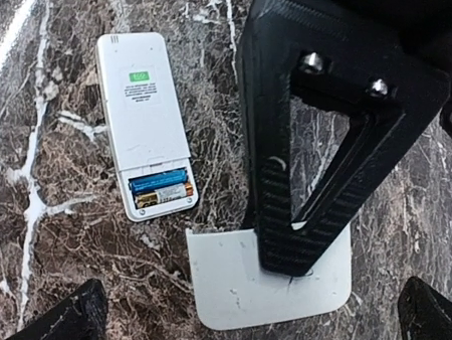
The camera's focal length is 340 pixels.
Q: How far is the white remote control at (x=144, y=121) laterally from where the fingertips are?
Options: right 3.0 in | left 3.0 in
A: left 3.0 in
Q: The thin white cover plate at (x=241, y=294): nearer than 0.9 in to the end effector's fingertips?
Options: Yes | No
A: Yes
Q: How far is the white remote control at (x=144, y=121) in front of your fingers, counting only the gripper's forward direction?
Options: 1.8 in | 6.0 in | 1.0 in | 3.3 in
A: 6.0 in
